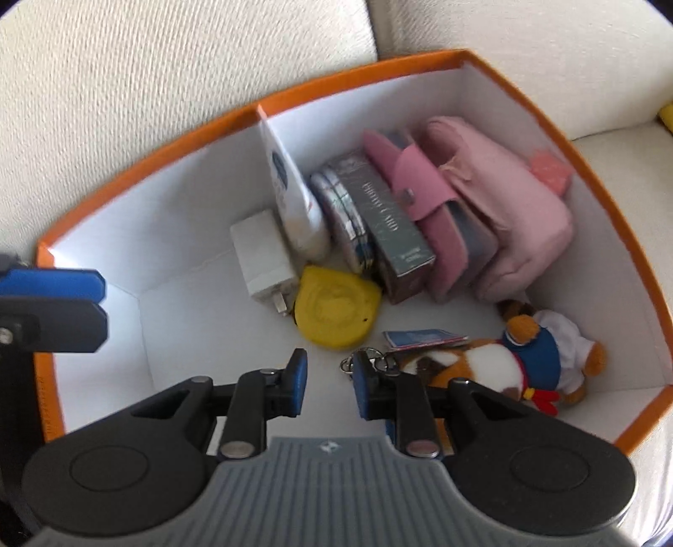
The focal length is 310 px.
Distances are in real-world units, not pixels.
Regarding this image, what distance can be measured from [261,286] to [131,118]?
5.12 inches

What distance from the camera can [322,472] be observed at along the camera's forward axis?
0.162ft

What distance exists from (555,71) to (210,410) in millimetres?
306

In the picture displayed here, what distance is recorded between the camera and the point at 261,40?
11.6 cm

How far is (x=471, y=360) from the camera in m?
0.137

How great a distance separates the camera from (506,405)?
6.9cm

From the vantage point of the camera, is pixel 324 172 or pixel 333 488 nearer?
pixel 333 488

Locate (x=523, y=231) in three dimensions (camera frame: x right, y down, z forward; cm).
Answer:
(8.9, -2.6, 13.1)

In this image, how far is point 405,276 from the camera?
0.528 ft

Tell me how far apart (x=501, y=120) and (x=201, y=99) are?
0.162m

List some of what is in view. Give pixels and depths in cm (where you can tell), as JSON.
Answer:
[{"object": "small blue booklet", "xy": [421, 337]}, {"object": "yellow round case", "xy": [337, 312], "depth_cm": 19.7}, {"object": "round tin", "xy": [345, 218], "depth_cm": 16.7}]

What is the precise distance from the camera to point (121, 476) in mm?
41

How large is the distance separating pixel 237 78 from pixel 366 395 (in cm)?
15.5

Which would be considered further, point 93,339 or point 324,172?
point 324,172

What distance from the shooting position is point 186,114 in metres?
0.131

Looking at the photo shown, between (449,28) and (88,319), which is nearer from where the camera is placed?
(88,319)

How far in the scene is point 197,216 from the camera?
0.184 m

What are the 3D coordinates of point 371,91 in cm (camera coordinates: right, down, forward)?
(1.8, -10.5, 14.6)
